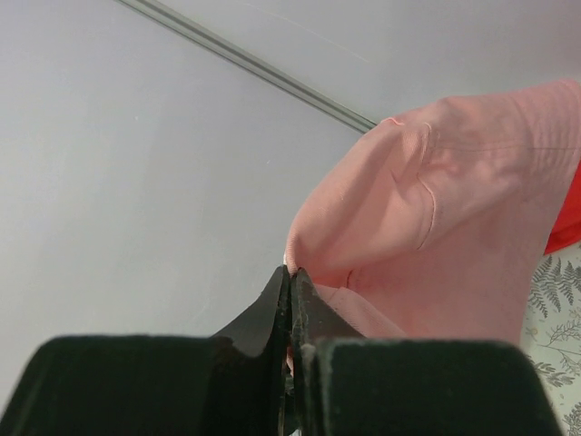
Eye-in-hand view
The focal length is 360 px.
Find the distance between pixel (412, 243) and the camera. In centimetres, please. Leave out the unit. 18
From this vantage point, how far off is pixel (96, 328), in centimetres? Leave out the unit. 74
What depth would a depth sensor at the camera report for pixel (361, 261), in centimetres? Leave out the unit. 17
